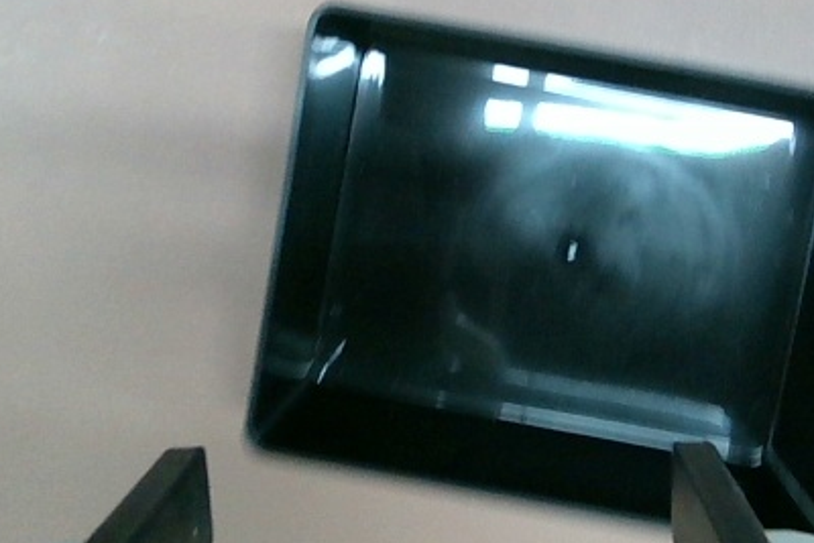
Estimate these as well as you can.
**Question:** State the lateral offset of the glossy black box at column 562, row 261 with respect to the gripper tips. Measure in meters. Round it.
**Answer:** Right by 0.06 m.

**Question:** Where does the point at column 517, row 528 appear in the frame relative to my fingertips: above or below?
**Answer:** Below.

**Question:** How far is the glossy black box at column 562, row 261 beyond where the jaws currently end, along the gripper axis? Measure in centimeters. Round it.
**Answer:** About 34 cm.

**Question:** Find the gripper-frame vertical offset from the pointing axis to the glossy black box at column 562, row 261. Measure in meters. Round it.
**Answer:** Down by 0.04 m.

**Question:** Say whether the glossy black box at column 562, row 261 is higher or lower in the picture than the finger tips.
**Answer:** Higher.

